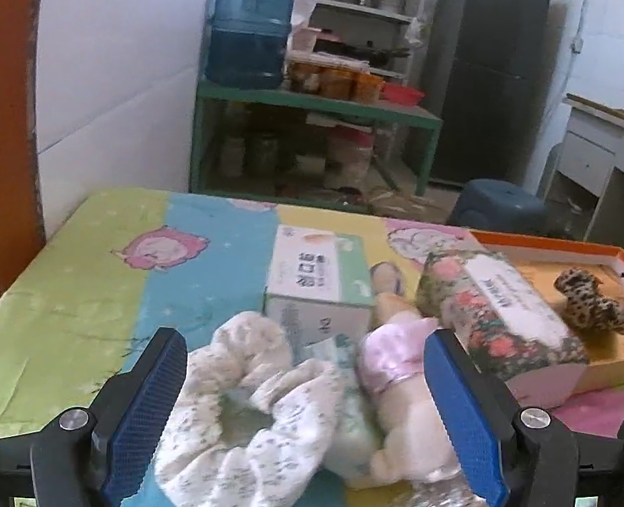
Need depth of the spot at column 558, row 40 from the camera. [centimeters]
204
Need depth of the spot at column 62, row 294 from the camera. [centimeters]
29
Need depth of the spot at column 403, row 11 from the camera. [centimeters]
229
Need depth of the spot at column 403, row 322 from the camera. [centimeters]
22
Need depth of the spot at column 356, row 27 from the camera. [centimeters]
228
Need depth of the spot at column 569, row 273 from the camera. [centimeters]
37
